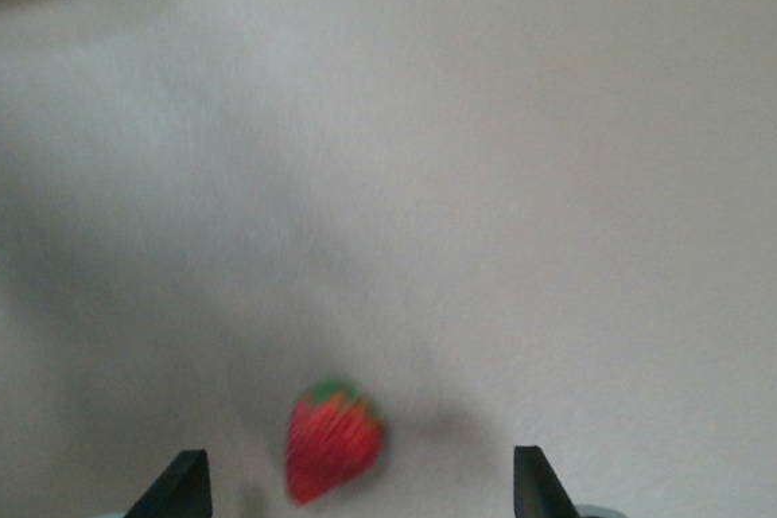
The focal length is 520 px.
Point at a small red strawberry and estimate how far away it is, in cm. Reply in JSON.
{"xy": [334, 439], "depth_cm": 17.5}
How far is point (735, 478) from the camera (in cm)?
18.6
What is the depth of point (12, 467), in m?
0.182
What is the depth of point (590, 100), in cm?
22.0
